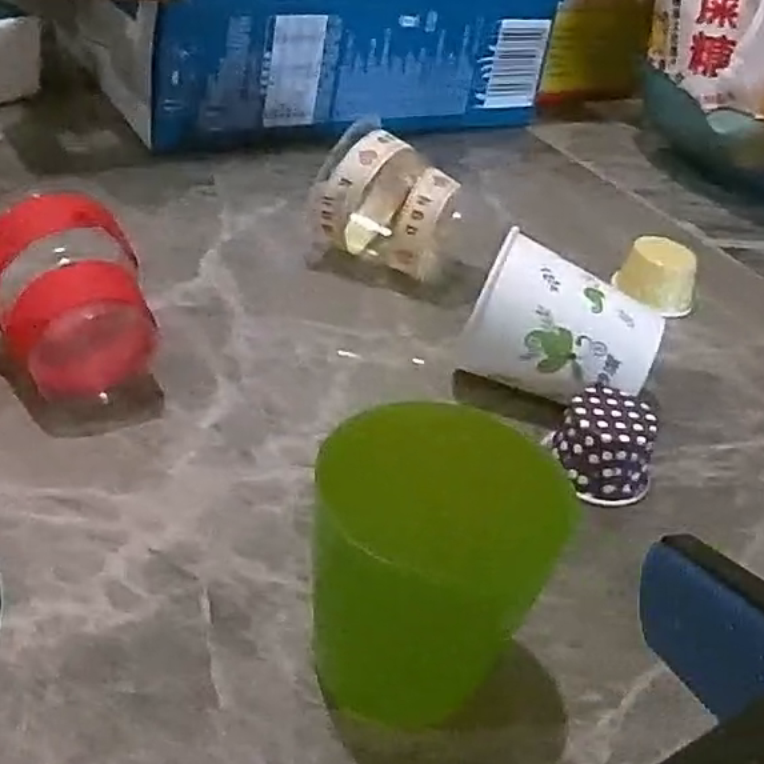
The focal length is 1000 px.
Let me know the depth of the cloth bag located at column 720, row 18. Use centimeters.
Approximately 60.7 centimeters.
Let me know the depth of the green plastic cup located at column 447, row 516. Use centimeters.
Approximately 26.2 centimeters.
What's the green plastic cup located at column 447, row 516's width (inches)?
2.5 inches, roughly.
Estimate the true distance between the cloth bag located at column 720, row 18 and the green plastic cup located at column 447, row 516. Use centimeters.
I get 48.9 centimeters.
